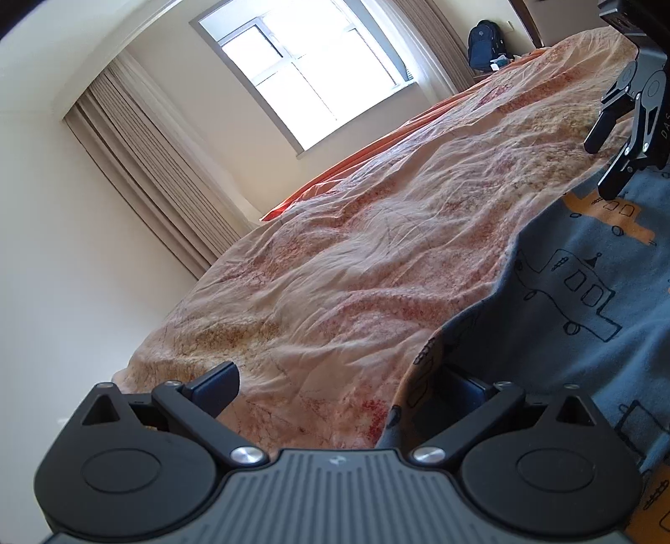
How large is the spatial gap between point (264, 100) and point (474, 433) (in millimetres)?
2693

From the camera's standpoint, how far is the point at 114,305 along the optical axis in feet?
4.66

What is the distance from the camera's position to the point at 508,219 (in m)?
0.24

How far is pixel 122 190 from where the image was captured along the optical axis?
2.02 metres

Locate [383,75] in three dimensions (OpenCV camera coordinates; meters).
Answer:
(0.482, -2.319, 2.736)

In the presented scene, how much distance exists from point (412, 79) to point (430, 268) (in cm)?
282.8

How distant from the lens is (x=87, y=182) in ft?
5.44

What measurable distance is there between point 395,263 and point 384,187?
0.23 metres

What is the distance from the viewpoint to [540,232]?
19.2cm

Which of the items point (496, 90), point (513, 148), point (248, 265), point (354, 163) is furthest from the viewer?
point (354, 163)

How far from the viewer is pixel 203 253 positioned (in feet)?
7.91

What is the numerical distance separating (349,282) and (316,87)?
313.2 centimetres

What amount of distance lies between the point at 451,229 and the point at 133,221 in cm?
251.9

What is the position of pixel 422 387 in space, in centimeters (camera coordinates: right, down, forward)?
(3.8, 4.4, 13.4)

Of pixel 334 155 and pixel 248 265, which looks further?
pixel 334 155

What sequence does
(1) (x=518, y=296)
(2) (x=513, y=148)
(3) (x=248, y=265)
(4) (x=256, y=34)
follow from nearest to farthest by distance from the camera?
1. (1) (x=518, y=296)
2. (2) (x=513, y=148)
3. (3) (x=248, y=265)
4. (4) (x=256, y=34)

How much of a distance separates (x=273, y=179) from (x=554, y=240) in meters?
2.50

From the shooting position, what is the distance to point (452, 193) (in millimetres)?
339

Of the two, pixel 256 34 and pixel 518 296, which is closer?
pixel 518 296

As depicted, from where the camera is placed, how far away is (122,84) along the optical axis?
1.63 metres

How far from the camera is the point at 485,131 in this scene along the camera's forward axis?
422 millimetres

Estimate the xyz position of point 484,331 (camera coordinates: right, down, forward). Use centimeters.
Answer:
(8.1, 2.2, 16.0)

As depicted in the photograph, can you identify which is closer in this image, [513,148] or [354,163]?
[513,148]
